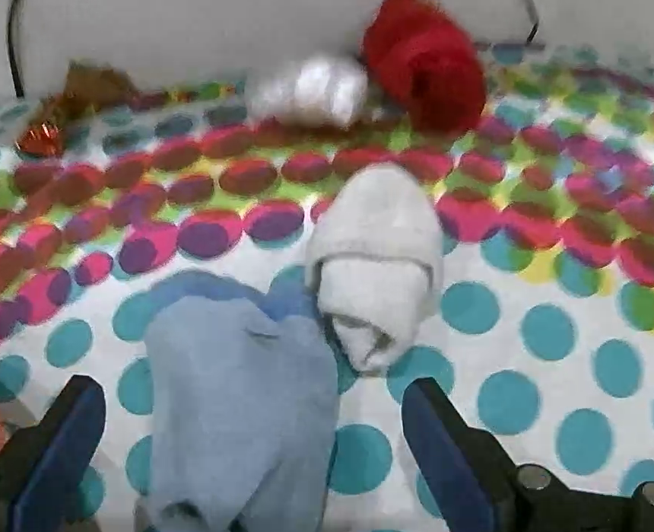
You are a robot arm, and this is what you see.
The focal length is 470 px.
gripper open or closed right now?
open
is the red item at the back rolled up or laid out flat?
rolled up
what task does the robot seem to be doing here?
sorting or folding socks
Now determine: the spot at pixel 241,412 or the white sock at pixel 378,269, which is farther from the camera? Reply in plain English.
I think the white sock.
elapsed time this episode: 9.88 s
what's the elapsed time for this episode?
The elapsed time is 9.88 s.
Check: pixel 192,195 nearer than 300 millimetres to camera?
Yes
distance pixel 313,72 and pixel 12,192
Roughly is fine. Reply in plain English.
Close to 190 millimetres.
